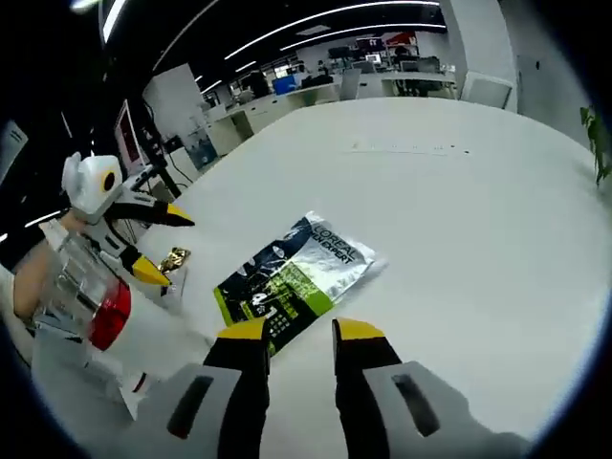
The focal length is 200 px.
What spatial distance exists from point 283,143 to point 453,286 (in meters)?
0.52

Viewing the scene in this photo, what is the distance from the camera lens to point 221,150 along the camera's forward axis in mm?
3226

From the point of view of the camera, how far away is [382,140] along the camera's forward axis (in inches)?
14.44

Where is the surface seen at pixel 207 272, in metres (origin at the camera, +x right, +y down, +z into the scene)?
(-0.127, 0.056, 0.245)

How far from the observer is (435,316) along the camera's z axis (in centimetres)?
12.4

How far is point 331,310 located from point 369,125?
0.47 metres

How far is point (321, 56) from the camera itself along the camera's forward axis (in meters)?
3.46

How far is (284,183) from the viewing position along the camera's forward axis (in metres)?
0.35

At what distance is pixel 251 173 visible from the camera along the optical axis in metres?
0.43

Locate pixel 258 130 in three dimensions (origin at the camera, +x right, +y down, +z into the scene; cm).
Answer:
(-62.9, -140.4, 257.1)

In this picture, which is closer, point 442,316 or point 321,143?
point 442,316

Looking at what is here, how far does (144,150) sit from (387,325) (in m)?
0.71

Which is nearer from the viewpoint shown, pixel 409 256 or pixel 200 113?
pixel 409 256

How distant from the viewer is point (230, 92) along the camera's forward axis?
408.4 centimetres

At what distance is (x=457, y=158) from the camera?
0.826 ft

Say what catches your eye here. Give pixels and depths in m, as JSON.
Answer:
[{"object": "gold sachet", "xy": [174, 258], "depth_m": 0.293}]

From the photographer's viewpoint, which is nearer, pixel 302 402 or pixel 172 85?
pixel 302 402

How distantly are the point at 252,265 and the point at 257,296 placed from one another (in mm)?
45
